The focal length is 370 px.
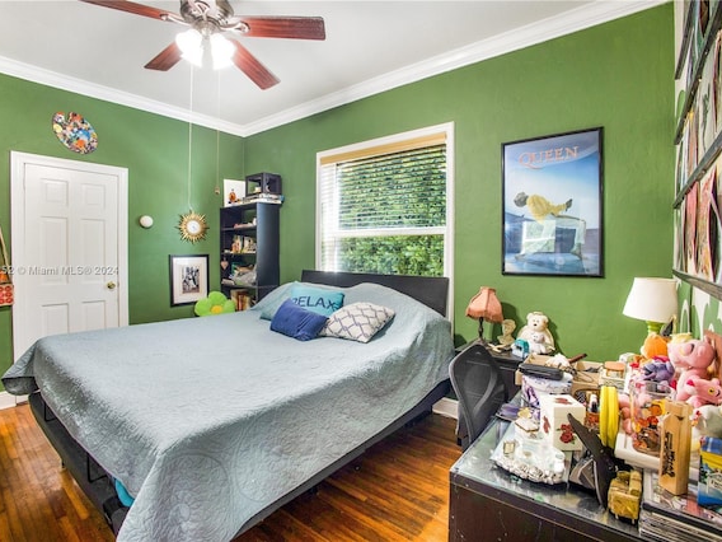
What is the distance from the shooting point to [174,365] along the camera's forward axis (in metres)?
1.96

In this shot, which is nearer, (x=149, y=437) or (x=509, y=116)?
(x=149, y=437)

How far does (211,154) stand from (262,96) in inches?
44.6

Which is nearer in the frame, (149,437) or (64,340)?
(149,437)

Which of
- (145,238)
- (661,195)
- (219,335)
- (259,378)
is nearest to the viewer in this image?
(259,378)

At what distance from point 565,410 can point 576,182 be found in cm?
184

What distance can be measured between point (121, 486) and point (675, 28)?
353 centimetres

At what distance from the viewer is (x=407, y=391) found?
231cm

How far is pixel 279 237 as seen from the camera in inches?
168

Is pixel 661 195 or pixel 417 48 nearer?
pixel 661 195

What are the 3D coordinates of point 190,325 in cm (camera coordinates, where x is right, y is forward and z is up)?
(-138, 298, -44)

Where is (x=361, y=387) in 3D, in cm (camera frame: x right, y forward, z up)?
(0, 194, -61)

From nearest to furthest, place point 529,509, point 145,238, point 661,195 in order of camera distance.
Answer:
point 529,509 → point 661,195 → point 145,238

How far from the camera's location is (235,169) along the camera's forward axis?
4.67 meters

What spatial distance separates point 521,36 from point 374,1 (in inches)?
43.4

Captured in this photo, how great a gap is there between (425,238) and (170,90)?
113 inches

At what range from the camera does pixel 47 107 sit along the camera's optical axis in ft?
10.8

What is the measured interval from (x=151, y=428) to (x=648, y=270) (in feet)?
8.79

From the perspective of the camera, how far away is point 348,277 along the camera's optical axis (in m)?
3.51

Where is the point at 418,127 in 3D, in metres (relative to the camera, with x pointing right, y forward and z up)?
(0.50, 3.15, 1.22)

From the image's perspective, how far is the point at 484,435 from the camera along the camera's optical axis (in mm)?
1268

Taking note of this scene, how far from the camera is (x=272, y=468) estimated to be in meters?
1.43

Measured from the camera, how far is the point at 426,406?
8.50 ft
